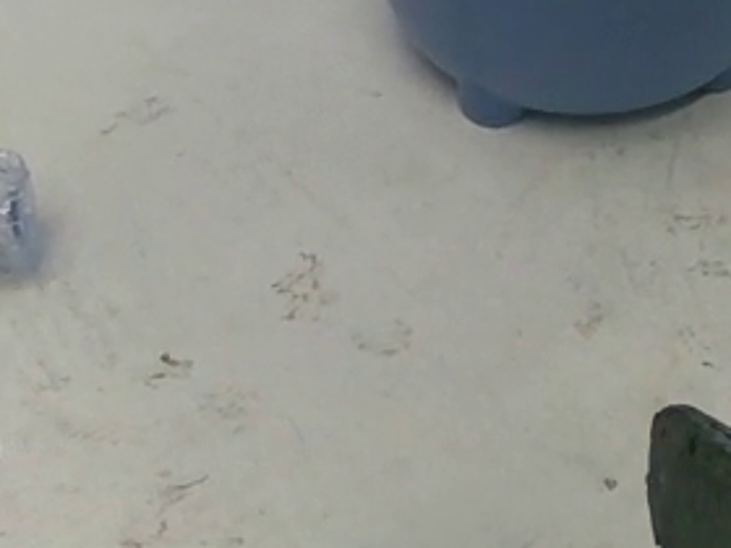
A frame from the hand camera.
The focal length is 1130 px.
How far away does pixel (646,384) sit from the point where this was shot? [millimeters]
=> About 463 mm from the camera.
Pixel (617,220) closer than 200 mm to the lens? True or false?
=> false
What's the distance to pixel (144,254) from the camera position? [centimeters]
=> Approximately 51.8 cm.
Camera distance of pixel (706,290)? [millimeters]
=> 493 mm.
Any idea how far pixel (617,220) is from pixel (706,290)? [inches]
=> It comes to 2.1 in.
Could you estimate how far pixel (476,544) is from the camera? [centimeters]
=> Approximately 42.3 cm.
